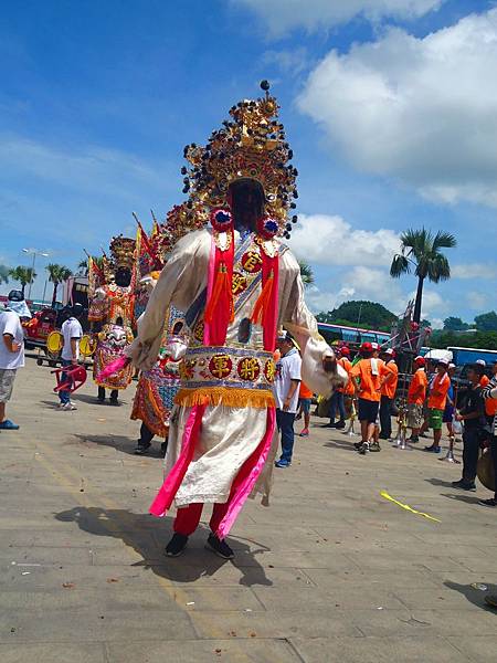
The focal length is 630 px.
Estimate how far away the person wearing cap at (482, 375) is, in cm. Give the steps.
Opposite edges: (478, 359), (485, 386)
Physical size ≈ 36.4 cm
Apparent size = √((485 − 478)² + (386 − 359)²) = 28 px
Distance = focal length × physical size ÷ apparent size = 630 × 36.4 ÷ 28 = 819.0 cm
